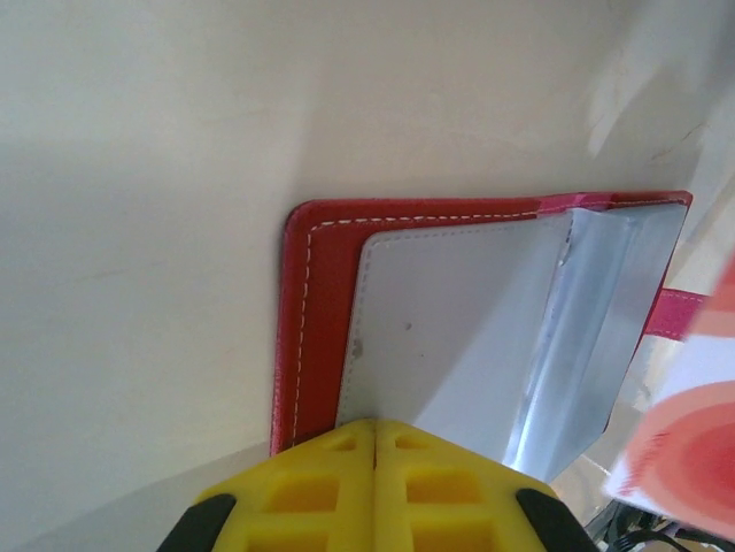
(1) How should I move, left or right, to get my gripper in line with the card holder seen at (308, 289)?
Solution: Looks like left.
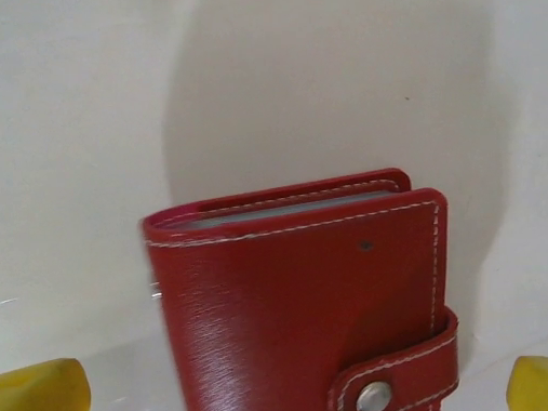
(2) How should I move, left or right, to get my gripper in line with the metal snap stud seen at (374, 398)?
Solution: Looks like right.
